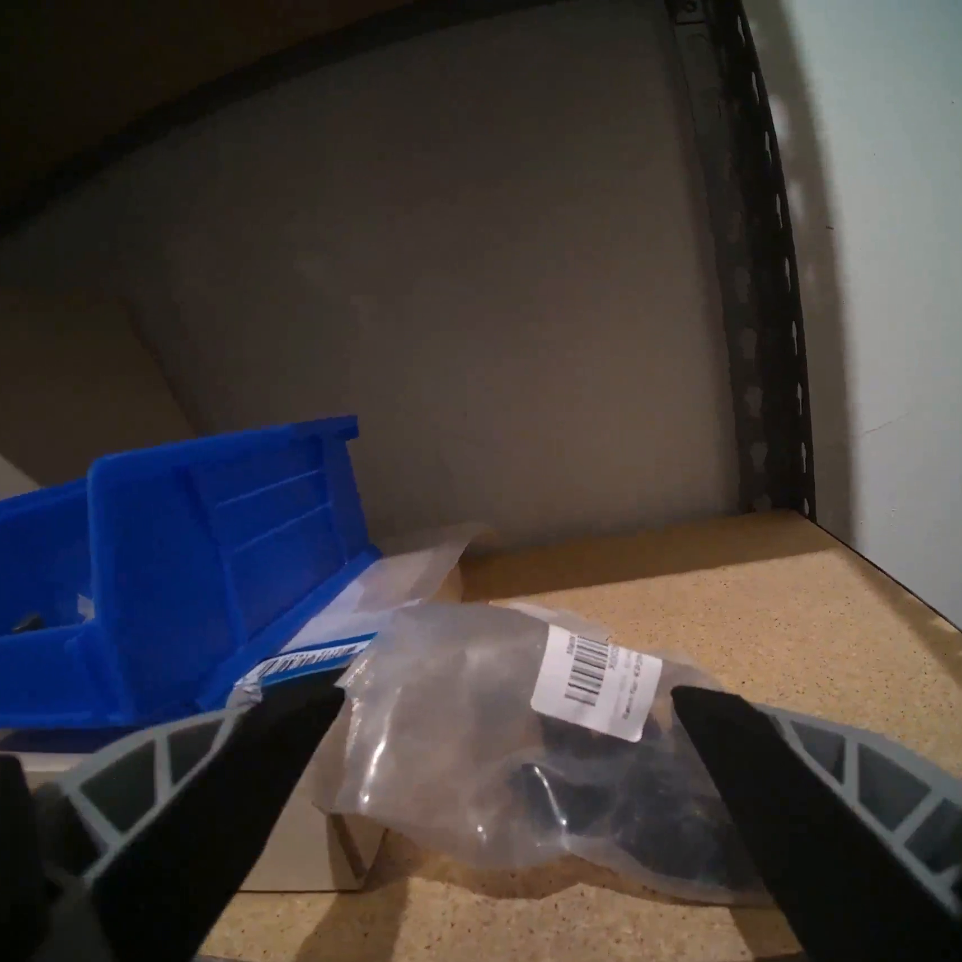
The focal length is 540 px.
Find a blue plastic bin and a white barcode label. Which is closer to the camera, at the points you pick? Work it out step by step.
Blue plastic bin: pixel (205, 549), depth ≈ 16.6 cm
White barcode label: pixel (593, 684), depth ≈ 13.0 cm
Compare the depths: 13.0 < 16.6
Closer to the camera: white barcode label
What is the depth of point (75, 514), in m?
0.21
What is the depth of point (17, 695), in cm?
13.5
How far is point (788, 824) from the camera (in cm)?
7.5
